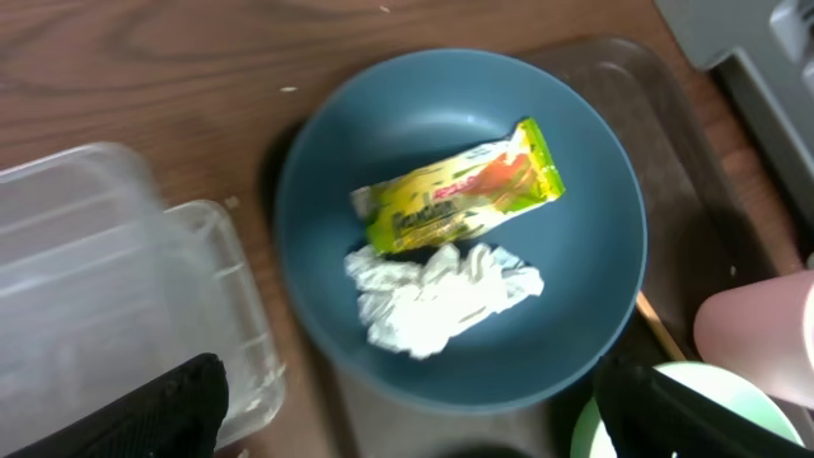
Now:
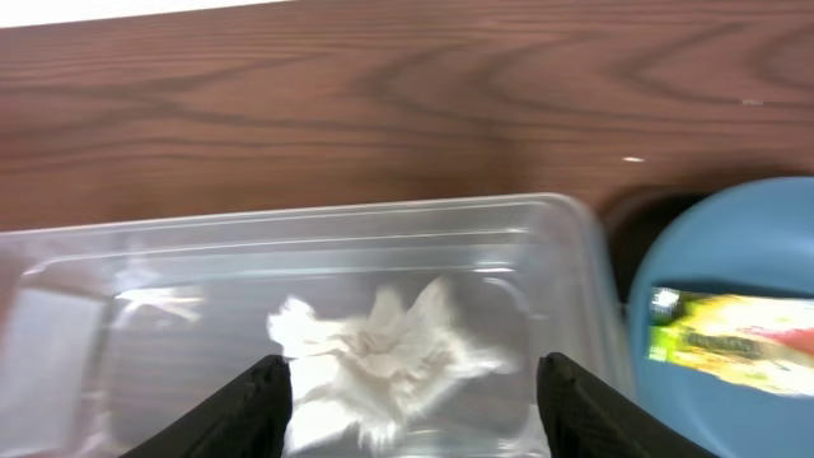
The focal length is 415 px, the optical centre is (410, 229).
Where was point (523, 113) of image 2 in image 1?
[169, 70]
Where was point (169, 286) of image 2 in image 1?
out of view
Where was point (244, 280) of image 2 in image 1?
out of view
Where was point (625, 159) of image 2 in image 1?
[281, 90]
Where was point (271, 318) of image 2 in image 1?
out of view
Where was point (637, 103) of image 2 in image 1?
[283, 33]
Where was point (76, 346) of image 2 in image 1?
out of view
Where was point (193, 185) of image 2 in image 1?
out of view
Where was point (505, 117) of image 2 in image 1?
[150, 78]
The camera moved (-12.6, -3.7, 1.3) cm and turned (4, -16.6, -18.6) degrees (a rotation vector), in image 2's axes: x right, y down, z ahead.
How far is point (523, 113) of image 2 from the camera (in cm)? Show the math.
Match in image 1: (169, 70)
Lens distortion: small
Corrected for the turn = (169, 70) rotated by (-4, 16.6, 18.6) degrees = (361, 73)
Shift in x = 361 - 523 = -162 px
Pixels from centre = 361 - 410 = -49 px
Depth = (focal length * move right - pixels from centre * move ahead) / shift = (415 * (-12.6) - (-49) * 1.3) / (-162) = (-5229 - (-63.7)) / (-162) = -5165.3 / (-162) = 31.9 cm
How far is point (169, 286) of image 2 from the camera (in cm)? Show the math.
Match in image 1: out of view, so can't triangulate
Estimated depth ~ 29.7 cm
